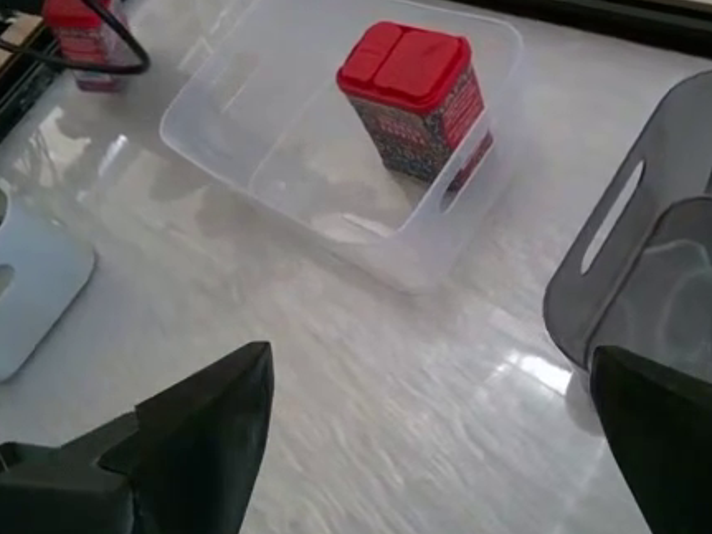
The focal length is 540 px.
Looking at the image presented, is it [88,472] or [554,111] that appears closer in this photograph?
[88,472]

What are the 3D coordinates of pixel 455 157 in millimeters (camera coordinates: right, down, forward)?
(48, -52, 256)

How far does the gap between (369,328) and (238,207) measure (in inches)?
5.99

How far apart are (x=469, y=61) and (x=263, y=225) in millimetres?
187

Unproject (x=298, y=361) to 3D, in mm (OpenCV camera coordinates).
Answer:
(-35, 58, 329)

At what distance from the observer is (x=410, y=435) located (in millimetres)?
283

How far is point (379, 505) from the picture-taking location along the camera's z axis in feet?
0.900

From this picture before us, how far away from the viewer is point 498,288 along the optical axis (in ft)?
0.975

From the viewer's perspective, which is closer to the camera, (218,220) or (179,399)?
(179,399)

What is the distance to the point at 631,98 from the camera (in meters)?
0.313

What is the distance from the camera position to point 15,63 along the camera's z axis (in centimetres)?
61.7

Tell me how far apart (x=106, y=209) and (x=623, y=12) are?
421 mm

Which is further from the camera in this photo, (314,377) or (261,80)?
(261,80)

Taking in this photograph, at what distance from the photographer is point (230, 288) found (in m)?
0.375

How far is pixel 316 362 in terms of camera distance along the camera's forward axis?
0.324 meters

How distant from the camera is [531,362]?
0.273 metres

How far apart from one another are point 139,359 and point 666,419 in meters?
0.365

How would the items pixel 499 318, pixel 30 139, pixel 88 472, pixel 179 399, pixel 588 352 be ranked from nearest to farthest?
pixel 88 472
pixel 179 399
pixel 588 352
pixel 499 318
pixel 30 139

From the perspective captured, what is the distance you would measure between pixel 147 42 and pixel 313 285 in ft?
1.215

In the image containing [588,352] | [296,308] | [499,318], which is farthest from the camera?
[296,308]

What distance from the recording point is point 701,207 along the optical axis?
10.56 inches

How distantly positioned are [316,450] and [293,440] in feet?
0.054

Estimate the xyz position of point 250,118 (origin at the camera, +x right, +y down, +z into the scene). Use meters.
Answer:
(-0.086, -0.122, 0.444)
